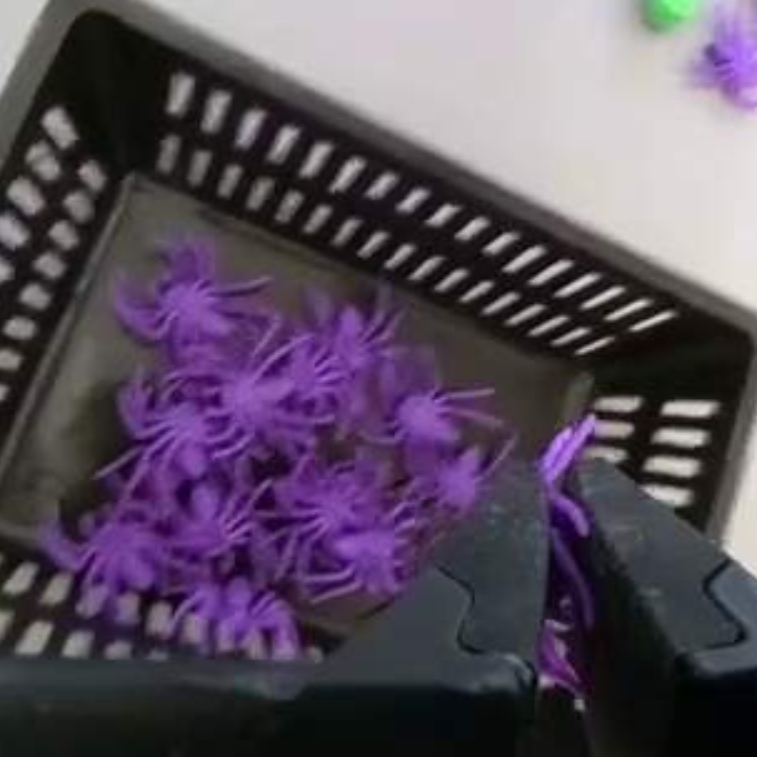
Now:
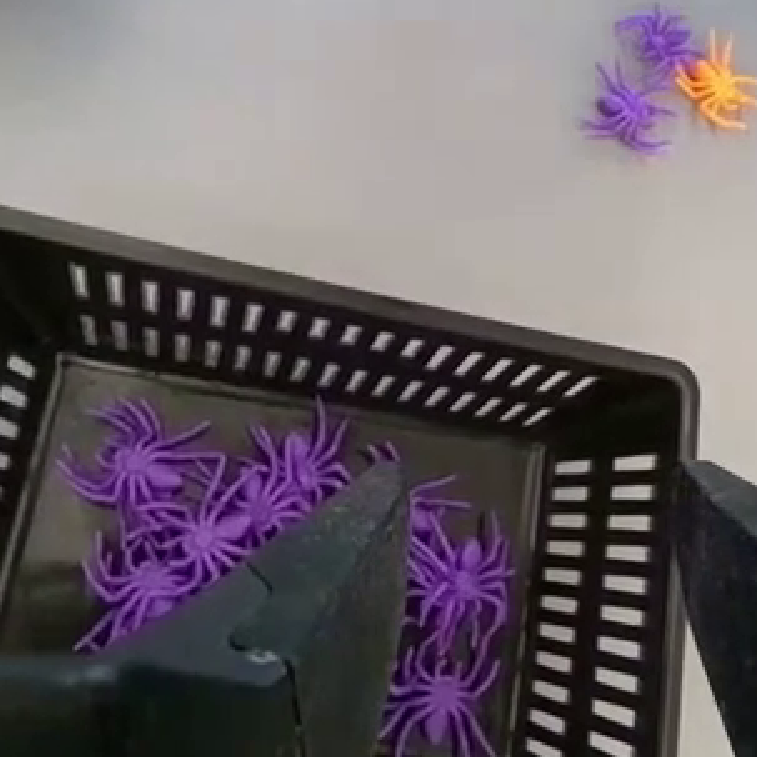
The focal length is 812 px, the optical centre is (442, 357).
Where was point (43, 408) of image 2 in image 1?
[104, 226]
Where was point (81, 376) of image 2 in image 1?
[145, 201]
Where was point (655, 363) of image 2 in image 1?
[736, 312]
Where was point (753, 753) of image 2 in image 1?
on the gripper
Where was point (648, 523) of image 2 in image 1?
[693, 469]
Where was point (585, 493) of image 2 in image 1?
[629, 430]
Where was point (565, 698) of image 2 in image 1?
hidden
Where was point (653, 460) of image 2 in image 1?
[711, 409]
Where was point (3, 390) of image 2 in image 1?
[71, 196]
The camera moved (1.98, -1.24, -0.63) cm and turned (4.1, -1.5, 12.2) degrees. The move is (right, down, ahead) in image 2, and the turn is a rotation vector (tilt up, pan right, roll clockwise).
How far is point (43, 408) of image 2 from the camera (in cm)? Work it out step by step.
In image 1: (104, 226)
Lens distortion: small
With the camera's turn undone = (104, 226) rotated by (-4.1, 1.5, -12.2) degrees = (117, 356)
Parallax in x = 117 - 43 = 74 px
Pixels from centre = 117 - 442 = -325 px
Depth = (focal length · move right - pixels from centre · move ahead) / parallax = (812 · 1.98 - (-325) · (-0.63)) / 74 = (1607.76 - 204.75) / 74 = 1403.01 / 74 = 19.0 cm
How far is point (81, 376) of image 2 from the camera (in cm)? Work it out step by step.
In image 1: (145, 201)
Lens distortion: small
With the camera's turn undone = (145, 201) rotated by (-4.1, 1.5, -12.2) degrees = (151, 324)
Parallax in x = 151 - 81 = 70 px
Pixels from centre = 151 - 442 = -291 px
Depth = (focal length · move right - pixels from centre · move ahead) / parallax = (812 · 1.98 - (-291) · (-0.63)) / 70 = (1607.76 - 183.33) / 70 = 1424.43 / 70 = 20.3 cm
